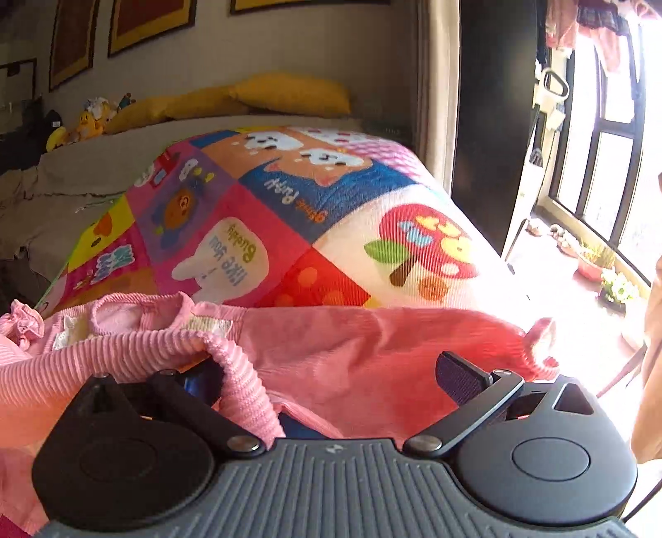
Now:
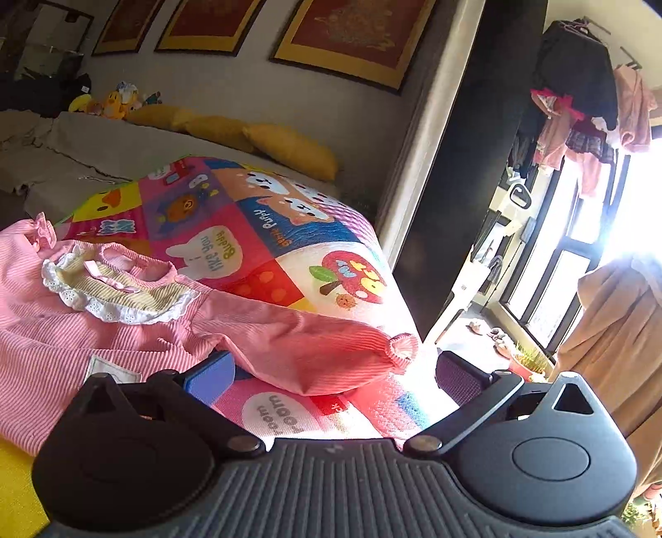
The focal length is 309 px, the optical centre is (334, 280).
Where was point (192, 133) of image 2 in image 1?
[176, 117]
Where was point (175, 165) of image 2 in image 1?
[159, 160]
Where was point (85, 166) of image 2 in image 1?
[80, 197]
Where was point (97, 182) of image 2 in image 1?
[93, 209]
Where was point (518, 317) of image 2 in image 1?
[572, 210]
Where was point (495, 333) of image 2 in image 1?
[555, 231]
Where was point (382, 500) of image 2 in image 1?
on the gripper
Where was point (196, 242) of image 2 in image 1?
[205, 249]
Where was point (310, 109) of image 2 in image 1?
[295, 47]
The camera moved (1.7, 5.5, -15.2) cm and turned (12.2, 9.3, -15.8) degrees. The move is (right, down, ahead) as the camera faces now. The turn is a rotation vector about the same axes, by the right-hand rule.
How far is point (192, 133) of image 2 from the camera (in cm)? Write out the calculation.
In image 1: (176, 117)
Lens distortion: too large to triangulate
Depth ≈ 122.5 cm
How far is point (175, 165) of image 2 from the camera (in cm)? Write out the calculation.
In image 1: (159, 160)
Lens distortion: too large to triangulate
Depth ≈ 73.2 cm
